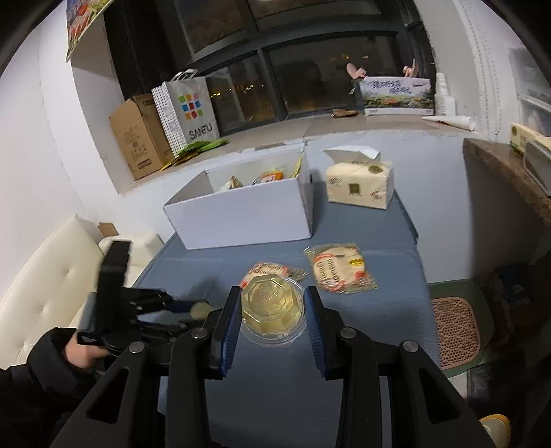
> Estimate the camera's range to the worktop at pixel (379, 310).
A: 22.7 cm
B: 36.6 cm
A
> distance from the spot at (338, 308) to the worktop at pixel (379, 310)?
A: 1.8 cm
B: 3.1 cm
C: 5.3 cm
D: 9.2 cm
C
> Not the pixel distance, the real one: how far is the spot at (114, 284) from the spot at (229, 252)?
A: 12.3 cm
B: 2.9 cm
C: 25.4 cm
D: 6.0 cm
C
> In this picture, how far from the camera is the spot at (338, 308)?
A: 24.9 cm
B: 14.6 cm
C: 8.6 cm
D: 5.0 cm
A
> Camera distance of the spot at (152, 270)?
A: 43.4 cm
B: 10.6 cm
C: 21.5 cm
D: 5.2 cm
A
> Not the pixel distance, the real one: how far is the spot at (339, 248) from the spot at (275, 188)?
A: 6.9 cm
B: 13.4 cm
B
